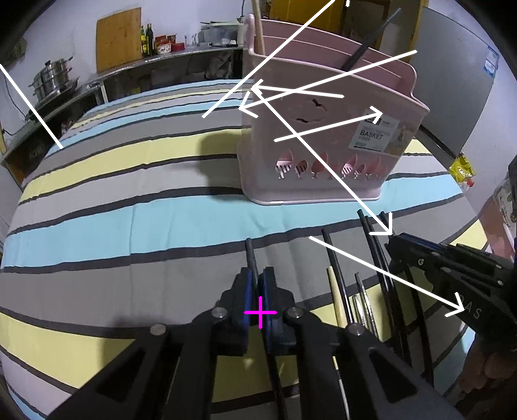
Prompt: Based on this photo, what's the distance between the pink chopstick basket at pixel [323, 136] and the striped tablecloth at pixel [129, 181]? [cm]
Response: approx 17.2 cm

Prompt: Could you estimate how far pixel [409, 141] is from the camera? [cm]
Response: Depth: 12.0 cm.

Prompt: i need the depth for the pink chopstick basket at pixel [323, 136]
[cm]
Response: 11.6 cm from the camera.

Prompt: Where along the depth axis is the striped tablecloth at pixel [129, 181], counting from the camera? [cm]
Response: Estimated at 16.0 cm.

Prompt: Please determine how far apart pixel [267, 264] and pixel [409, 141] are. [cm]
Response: Best guess: 15.6 cm.

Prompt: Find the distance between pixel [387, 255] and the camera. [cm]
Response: About 14.0 cm.

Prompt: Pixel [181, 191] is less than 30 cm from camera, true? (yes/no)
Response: yes

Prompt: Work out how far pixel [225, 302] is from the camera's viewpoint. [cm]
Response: About 8.8 cm.

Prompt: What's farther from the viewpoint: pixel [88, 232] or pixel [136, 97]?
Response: Pixel [136, 97] sits farther back.

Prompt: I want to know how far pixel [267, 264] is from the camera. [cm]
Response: 12.9 cm, roughly.

